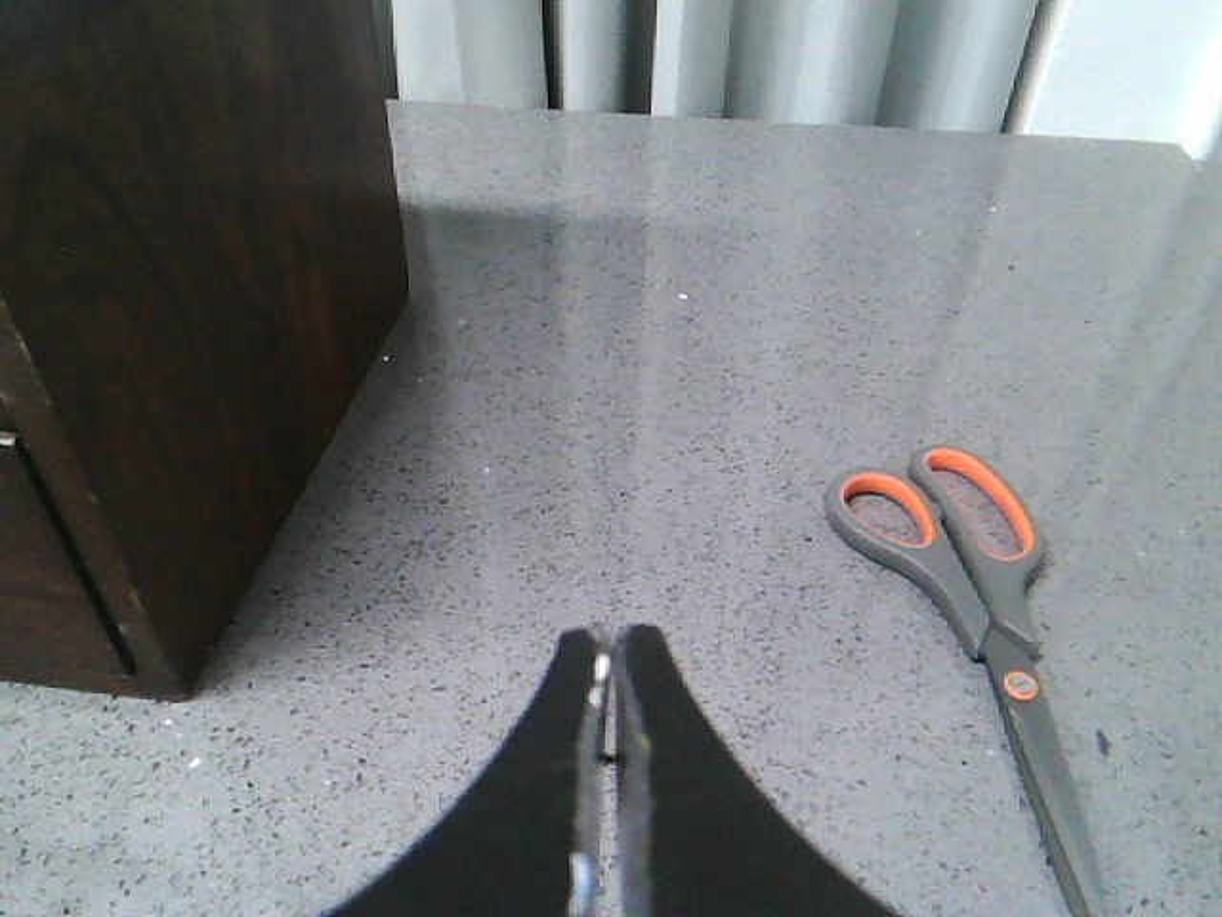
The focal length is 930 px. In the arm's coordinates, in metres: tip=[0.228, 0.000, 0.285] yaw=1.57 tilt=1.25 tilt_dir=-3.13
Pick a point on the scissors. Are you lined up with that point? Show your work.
Scissors: at (974, 581)
Where the gripper would land, going straight down: below the picture
Error right in the picture ≈ 0.128 m
Error up in the picture ≈ 0.162 m
Picture right, in the arm's axes = (cos(yaw), sin(yaw)) = (cos(1.57), sin(1.57)) = (0.001, 1.000)
Picture up, in the arm's axes = (-sin(yaw), cos(yaw)) = (-1.000, 0.001)
Move = error right * picture right + error up * picture up = 0.128 * (0.001, 1.000) + 0.162 * (-1.000, 0.001) = (-0.162, 0.128) m
Target = tip + move = (0.228, 0.000) + (-0.162, 0.128) = (0.066, 0.128) m
Distance to move = sqrt((-0.162)^2 + 0.128^2) = 0.206 m
Lined up (within 0.02 m)? 0.206 >= 0.02, so no
